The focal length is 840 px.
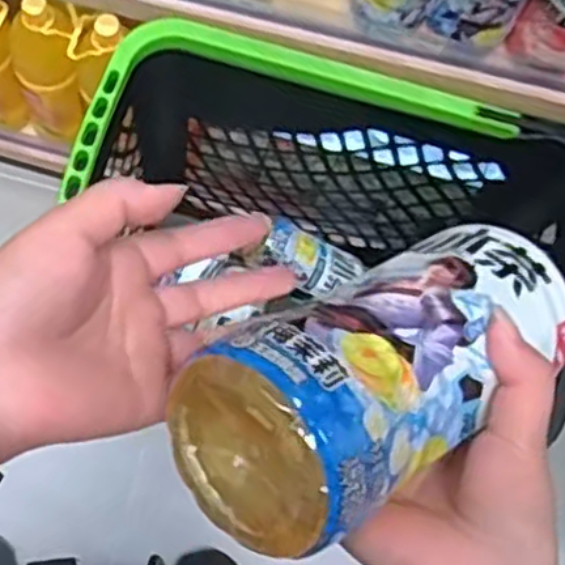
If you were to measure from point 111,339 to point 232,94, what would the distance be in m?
0.788

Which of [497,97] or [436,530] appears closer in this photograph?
[436,530]

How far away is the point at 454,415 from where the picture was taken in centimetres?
32.8

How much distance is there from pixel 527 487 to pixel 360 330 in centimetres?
9.0

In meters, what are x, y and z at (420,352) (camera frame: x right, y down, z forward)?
(0.050, 0.026, 0.319)

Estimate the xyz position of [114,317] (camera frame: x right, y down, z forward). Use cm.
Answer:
(-6.6, 1.3, 32.4)

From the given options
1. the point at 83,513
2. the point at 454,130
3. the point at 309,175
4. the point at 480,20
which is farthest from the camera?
the point at 83,513

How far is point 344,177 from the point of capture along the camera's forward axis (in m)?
1.162

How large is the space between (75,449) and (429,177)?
2.374ft

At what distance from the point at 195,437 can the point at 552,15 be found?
73.6 cm

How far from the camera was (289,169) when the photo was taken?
117.1cm

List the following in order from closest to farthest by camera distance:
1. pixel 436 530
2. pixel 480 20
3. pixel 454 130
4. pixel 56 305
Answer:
pixel 56 305
pixel 436 530
pixel 480 20
pixel 454 130

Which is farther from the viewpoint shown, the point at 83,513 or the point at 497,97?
the point at 83,513

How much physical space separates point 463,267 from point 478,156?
2.435ft

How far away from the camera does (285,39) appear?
980 mm

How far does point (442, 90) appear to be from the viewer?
100.9 cm

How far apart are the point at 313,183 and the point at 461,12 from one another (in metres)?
0.337

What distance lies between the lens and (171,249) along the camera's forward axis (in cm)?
35.9

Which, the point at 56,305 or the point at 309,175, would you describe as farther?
the point at 309,175

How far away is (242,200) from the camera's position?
1.296 m

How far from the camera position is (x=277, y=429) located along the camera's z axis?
28.3cm

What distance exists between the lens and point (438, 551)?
316 millimetres

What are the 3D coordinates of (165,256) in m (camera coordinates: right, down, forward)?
(-0.050, -0.011, 0.357)
